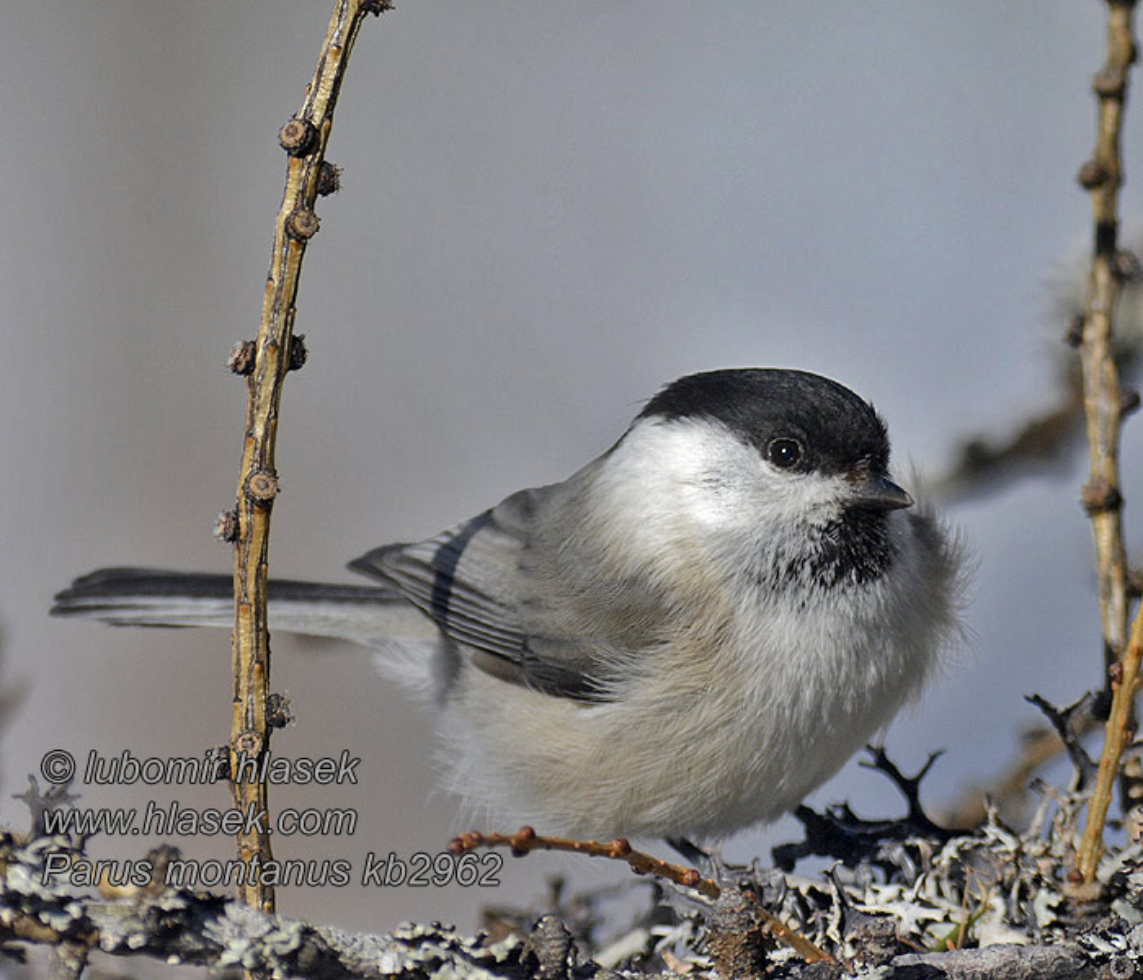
- How much jaw opening does the willow tit at 647,611 require?
a. 0.053 metres b. 0.031 metres
- a
